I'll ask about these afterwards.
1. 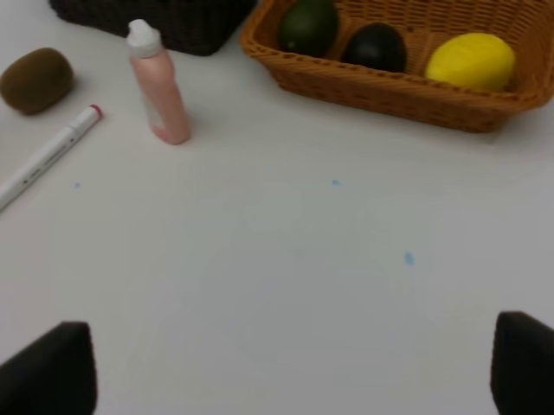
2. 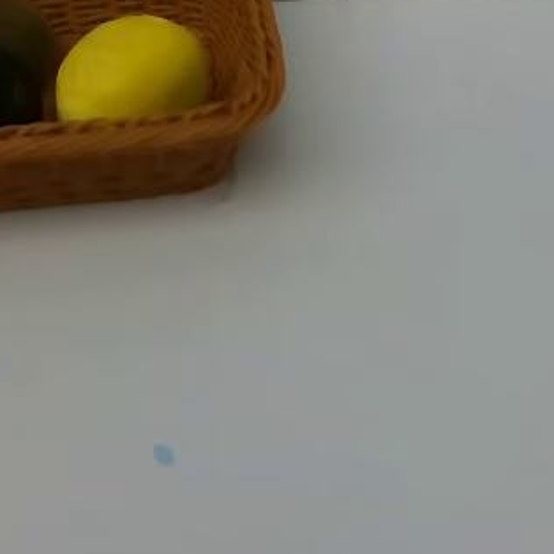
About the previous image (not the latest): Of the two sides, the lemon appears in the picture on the right.
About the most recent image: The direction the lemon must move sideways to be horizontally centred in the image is right.
